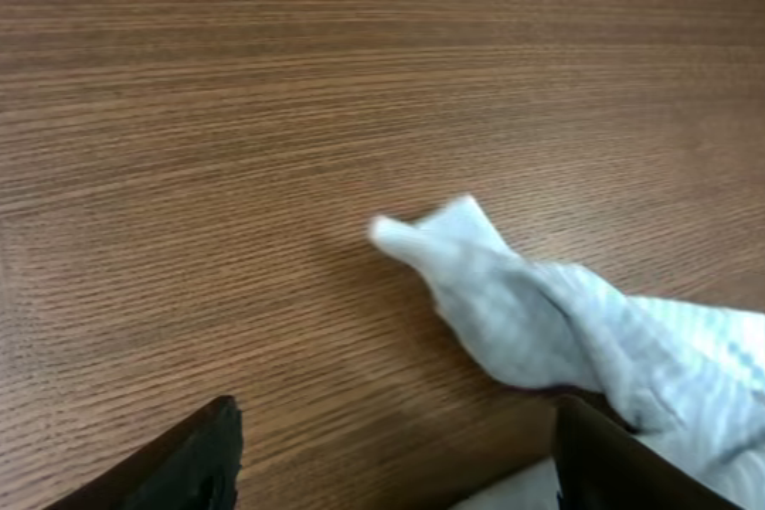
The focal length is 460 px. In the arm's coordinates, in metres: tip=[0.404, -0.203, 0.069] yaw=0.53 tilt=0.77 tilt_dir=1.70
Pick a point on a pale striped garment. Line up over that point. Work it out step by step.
Pale striped garment: at (622, 354)
Where the gripper would land: (319, 395)
Error right in the image ≈ 0.115 m
Error up in the image ≈ 0.017 m
Image right, in the arm's axes = (cos(yaw), sin(yaw)) = (cos(0.53), sin(0.53)) = (0.863, 0.506)
Image up, in the arm's axes = (-sin(yaw), cos(yaw)) = (-0.506, 0.863)
Move = error right * image right + error up * image up = 0.115 * (0.863, 0.506) + 0.017 * (-0.506, 0.863) = (0.091, 0.073) m
Target = tip + move = (0.404, -0.203) + (0.091, 0.073) = (0.495, -0.130) m
Length of the move = sqrt(0.091^2 + 0.073^2) = 0.117 m
Lined up before the move (within 0.02 m)? 0.117 >= 0.02, so no
